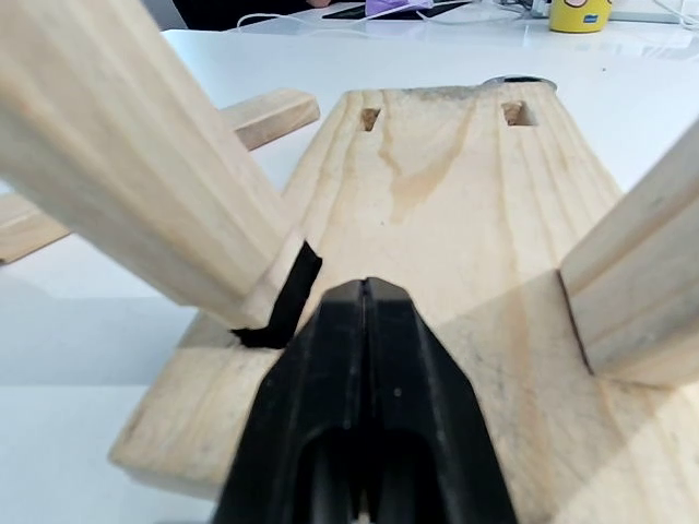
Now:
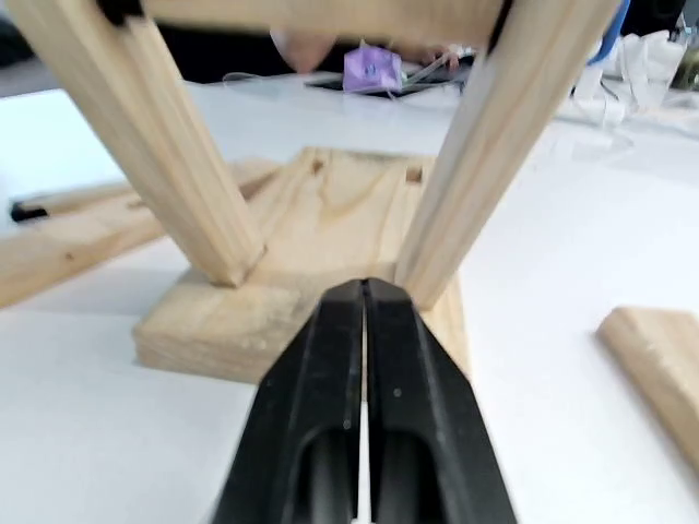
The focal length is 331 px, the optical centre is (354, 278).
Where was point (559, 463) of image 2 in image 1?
out of view
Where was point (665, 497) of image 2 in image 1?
out of view
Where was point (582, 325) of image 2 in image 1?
out of view
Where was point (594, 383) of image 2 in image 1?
out of view
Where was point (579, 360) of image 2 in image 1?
out of view
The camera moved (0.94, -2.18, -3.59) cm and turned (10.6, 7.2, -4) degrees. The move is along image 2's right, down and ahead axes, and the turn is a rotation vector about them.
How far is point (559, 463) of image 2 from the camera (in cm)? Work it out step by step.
In image 1: out of view, so can't triangulate
Depth by eye ≈ 11.8 cm
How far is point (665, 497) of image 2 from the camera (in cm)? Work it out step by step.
In image 1: out of view, so can't triangulate
Depth by eye ≈ 10.9 cm
